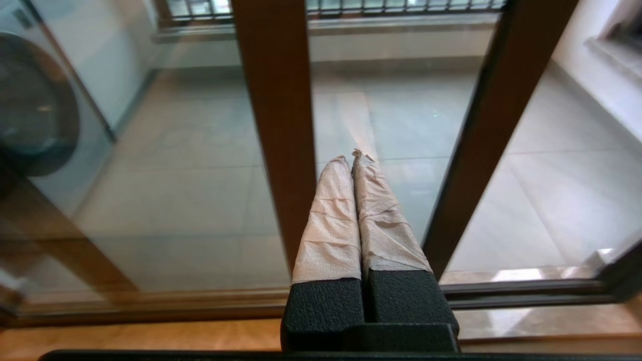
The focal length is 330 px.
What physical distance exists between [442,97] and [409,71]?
0.081 m

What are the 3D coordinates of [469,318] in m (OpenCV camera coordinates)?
(0.464, 0.409, 1.009)

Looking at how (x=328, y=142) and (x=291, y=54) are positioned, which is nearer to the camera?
(x=291, y=54)

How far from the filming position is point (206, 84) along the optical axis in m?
0.433

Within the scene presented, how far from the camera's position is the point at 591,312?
3.333 ft

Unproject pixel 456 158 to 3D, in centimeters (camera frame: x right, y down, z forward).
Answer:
(26.4, -5.7, 63.1)

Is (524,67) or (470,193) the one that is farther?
(470,193)

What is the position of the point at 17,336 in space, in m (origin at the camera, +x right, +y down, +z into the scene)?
(-0.933, 0.458, 0.995)

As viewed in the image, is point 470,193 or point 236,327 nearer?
point 470,193

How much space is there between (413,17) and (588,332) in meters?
1.093

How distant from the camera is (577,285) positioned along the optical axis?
1.050m

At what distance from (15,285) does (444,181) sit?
118.0 centimetres

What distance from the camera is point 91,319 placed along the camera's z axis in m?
1.016

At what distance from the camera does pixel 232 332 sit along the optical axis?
1.026 metres

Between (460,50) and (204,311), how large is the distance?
999 mm

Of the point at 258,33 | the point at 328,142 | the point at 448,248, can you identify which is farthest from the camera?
the point at 448,248

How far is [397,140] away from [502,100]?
18.1 cm

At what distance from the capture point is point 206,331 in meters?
1.022

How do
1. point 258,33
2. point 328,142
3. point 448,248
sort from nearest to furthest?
1. point 258,33
2. point 328,142
3. point 448,248

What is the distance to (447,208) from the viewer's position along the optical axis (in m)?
0.747

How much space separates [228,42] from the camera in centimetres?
38.8

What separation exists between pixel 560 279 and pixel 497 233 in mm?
245

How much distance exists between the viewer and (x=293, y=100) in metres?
0.439
